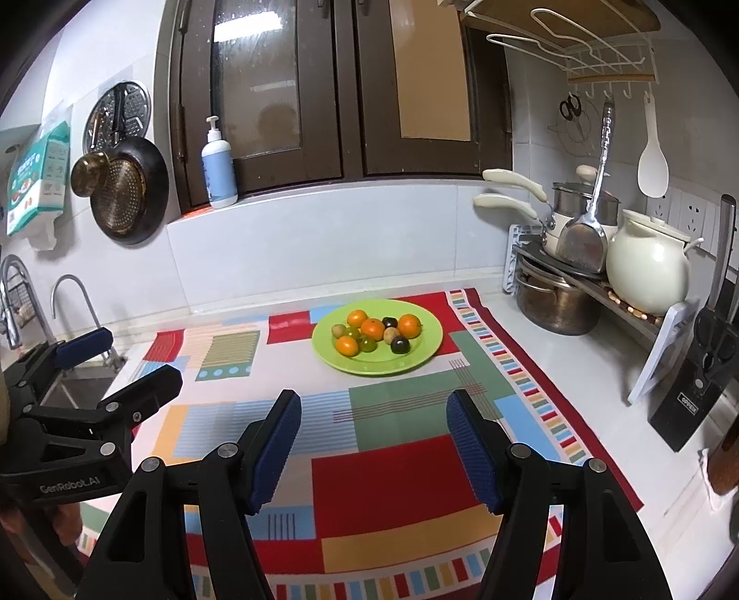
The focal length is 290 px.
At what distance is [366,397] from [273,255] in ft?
1.04

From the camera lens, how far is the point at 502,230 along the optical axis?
0.56m

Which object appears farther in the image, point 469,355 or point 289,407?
point 469,355

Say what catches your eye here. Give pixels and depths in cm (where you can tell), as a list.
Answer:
- knife block (693, 397)
- cream jar (647, 273)
- patchwork cloth (393, 466): 27.6 cm
- lime-green plate (418, 358): 40.8 cm

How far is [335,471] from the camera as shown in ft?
0.90

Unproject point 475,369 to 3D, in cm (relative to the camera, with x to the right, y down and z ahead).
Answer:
(15.3, 7.8, 40.2)

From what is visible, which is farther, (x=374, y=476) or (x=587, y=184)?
(x=587, y=184)

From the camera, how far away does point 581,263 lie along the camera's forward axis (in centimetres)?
38.1

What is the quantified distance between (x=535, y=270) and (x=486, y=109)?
0.38m

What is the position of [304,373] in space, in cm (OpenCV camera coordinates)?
(-10.6, 8.5, 42.0)

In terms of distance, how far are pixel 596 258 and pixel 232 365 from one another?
25.21 inches

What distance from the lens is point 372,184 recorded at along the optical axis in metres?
0.49

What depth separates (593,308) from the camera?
1.353 ft

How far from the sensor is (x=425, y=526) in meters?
0.21

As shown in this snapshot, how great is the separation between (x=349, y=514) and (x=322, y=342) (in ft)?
0.94

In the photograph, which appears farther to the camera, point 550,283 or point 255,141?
point 255,141

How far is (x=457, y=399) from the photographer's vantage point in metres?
0.11

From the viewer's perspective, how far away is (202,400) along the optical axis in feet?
1.20
